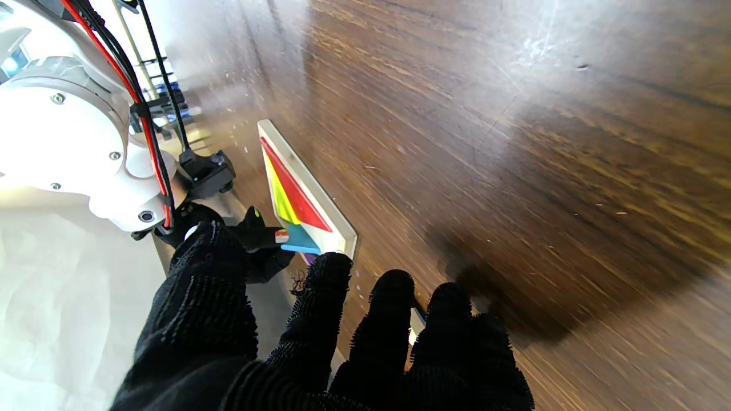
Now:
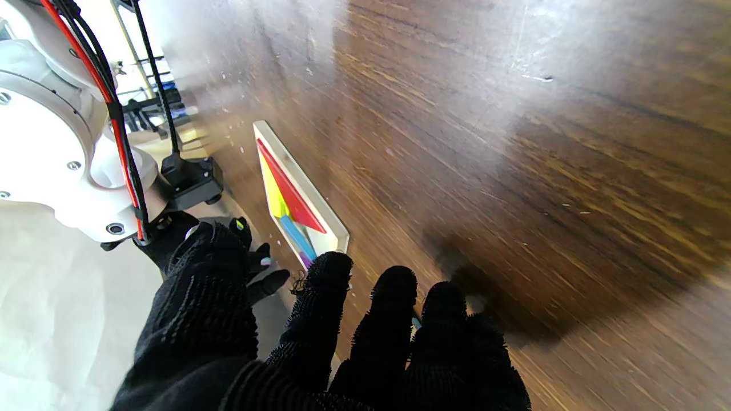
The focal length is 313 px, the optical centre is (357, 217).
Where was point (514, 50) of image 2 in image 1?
[544, 37]
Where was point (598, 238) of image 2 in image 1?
[636, 240]
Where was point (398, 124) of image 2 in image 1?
[411, 120]
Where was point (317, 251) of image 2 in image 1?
[322, 250]
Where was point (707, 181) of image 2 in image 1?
out of view
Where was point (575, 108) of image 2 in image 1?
[614, 98]
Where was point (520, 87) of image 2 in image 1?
[550, 77]
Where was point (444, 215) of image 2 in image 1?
[460, 215]
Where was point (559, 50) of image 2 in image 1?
[596, 35]
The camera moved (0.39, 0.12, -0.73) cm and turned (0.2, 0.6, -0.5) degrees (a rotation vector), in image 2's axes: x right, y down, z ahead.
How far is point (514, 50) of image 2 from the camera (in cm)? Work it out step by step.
Match in image 1: (544, 37)
Lens distortion: small
Corrected for the turn = (544, 37) rotated by (-0.2, -0.6, 0.5) degrees = (541, 41)
Shift in x = 541 − 514 = 27 px
Pixels from centre = 541 − 357 = 184 px
Depth = (focal length × move right − pixels from centre × move ahead) ÷ shift = (313 × 0.39 − 184 × (-0.73)) ÷ 27 = (122.07 − (-134.32)) ÷ 27 = 256.39 ÷ 27 = 9.5 cm
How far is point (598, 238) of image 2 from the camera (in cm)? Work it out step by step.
Match in image 1: (636, 240)
Lens distortion: small
Corrected for the turn = (636, 240) rotated by (-0.2, -0.6, 0.5) degrees = (630, 243)
Shift in x = 630 − 598 = 32 px
Pixels from centre = 630 − 357 = 273 px
Depth = (focal length × move right − pixels from centre × move ahead) ÷ shift = (313 × 0.39 − 273 × (-0.73)) ÷ 32 = (122.07 − (-199.29)) ÷ 32 = 321.36 ÷ 32 = 10.0 cm
